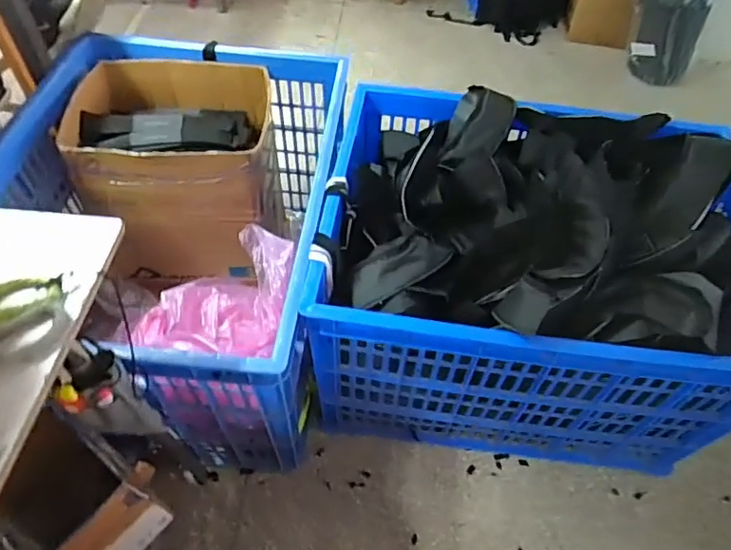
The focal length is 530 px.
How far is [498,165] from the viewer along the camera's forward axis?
1.039 metres

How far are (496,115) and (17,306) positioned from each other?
0.886 m

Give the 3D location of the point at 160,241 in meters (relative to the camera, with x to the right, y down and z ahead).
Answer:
(-0.496, -0.078, 1.317)

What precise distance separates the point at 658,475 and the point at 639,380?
0.444 m

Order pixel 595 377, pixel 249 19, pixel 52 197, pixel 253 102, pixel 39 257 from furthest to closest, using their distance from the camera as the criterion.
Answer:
1. pixel 249 19
2. pixel 253 102
3. pixel 52 197
4. pixel 595 377
5. pixel 39 257

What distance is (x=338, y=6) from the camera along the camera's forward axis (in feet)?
7.346

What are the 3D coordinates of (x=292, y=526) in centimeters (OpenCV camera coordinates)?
(-14.9, 51.9, 107.0)

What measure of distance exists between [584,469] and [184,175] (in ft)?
3.440

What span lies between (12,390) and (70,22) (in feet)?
3.163

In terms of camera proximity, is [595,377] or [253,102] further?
[253,102]

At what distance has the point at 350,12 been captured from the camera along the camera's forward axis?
8.006ft

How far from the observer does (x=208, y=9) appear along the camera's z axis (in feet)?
7.334

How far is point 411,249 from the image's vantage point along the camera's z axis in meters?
0.966

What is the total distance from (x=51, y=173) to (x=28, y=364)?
2.535 feet

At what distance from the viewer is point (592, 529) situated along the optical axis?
1.092 m

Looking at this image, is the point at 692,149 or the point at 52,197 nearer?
the point at 692,149

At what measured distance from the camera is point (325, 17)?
2188mm

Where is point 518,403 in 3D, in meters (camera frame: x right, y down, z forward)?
(0.294, 0.246, 0.988)

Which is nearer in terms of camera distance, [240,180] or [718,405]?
[718,405]

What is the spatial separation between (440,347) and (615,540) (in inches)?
25.73

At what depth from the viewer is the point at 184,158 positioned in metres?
1.063

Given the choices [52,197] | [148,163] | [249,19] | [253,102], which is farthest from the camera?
[249,19]

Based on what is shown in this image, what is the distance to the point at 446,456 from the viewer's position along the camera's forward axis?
116.8cm
